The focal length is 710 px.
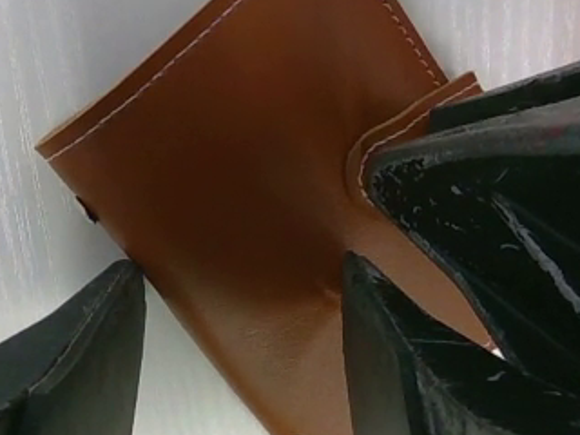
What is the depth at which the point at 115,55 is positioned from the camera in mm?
138

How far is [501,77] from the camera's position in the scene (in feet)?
0.560

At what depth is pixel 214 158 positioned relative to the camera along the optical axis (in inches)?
5.68

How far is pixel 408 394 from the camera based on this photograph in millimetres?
87

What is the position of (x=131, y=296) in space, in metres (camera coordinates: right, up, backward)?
(-0.029, -0.014, -0.127)

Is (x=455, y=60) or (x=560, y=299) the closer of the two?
(x=560, y=299)

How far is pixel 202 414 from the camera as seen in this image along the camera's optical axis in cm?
16.4

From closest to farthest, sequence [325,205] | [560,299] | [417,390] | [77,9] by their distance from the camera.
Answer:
1. [417,390]
2. [560,299]
3. [77,9]
4. [325,205]

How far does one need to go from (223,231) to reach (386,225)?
0.120ft

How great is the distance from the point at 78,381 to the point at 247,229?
65 mm

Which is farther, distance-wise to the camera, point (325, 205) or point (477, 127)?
point (325, 205)

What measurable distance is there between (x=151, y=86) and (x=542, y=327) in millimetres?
83

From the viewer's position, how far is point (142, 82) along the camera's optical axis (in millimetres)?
137

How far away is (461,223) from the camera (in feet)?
0.415

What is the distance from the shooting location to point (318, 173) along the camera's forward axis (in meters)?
0.151

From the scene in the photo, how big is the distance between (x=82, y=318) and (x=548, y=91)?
0.277ft

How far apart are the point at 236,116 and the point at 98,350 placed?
2.39 inches

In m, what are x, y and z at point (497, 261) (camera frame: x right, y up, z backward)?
(0.035, -0.007, -0.123)

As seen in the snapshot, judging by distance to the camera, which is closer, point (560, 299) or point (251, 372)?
point (560, 299)

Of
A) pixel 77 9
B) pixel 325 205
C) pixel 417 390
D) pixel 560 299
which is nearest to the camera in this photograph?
pixel 417 390

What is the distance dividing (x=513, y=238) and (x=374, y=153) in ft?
0.137

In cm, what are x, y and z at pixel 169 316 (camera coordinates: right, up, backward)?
(-2.7, -2.2, -15.5)

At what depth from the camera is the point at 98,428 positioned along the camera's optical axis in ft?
0.333
